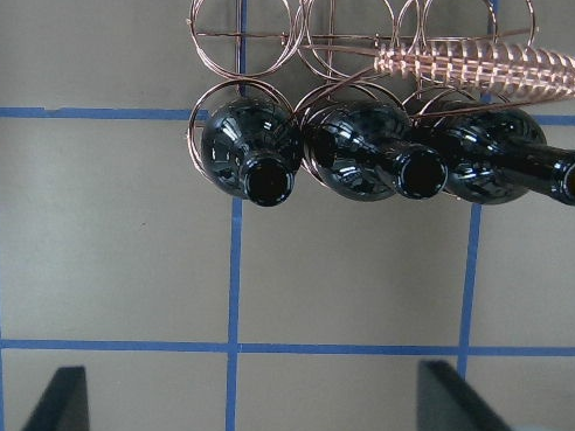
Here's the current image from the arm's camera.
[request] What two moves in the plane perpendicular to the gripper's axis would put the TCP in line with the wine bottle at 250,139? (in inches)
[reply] right by 0.6, then up by 2.3
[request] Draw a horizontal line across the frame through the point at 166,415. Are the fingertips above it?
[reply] yes
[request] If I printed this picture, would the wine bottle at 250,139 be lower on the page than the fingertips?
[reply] no
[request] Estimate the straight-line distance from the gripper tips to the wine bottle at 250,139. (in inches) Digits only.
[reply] 8.1
